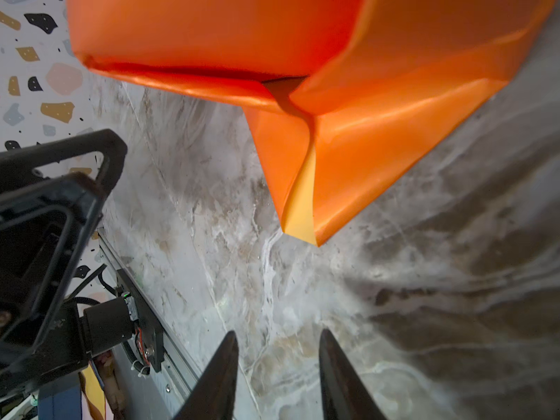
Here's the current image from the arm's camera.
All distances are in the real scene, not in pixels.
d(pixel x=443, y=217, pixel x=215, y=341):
0.203 meters
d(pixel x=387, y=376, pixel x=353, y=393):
0.051 meters
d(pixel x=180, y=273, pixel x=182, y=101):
0.159 meters
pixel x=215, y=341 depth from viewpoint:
0.211 meters
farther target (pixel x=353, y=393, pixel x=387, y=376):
pixel x=387, y=376
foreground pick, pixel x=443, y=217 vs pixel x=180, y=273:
pixel x=443, y=217
